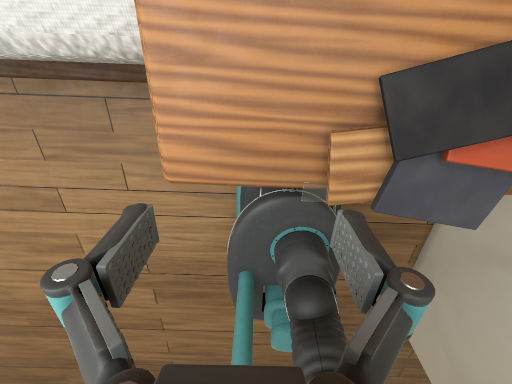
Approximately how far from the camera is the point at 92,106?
91.6 centimetres

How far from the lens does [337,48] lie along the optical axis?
216mm

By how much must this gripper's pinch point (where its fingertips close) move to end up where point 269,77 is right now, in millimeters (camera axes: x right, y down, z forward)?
(18, -124, 92)

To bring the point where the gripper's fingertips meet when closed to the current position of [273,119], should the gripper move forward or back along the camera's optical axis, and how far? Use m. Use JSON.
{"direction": "forward", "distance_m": 0.111}

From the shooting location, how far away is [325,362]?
0.407 meters

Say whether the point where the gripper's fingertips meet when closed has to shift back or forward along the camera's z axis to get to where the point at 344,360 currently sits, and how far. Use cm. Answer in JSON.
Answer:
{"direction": "back", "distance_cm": 6.4}

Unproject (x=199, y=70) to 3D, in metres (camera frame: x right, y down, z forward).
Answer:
(-0.052, -0.111, 0.225)

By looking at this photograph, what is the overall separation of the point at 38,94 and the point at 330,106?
1.121 meters

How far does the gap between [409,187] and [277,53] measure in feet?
0.618

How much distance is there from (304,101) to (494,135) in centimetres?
16.9

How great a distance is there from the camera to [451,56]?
0.716 ft

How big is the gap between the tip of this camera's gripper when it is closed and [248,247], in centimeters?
61.9

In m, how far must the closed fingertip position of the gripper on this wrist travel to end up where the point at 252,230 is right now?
0.577

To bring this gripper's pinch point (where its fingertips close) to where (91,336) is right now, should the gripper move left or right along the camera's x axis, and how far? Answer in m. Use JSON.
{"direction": "left", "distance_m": 0.040}

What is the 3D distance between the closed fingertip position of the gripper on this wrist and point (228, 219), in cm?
104.3

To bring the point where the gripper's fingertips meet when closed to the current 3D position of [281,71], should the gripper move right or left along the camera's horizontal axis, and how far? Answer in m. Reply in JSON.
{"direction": "right", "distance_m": 0.029}

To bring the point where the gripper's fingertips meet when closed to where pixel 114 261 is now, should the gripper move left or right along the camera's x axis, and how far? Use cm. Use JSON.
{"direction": "left", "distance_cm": 4.9}

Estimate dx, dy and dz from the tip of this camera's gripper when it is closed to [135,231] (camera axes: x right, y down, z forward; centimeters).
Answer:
(-4.9, 0.0, -2.4)

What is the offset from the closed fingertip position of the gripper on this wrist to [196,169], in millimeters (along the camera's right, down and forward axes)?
(-60, -43, 139)

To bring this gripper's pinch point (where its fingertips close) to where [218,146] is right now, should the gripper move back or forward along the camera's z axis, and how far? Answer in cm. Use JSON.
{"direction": "forward", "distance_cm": 12.5}
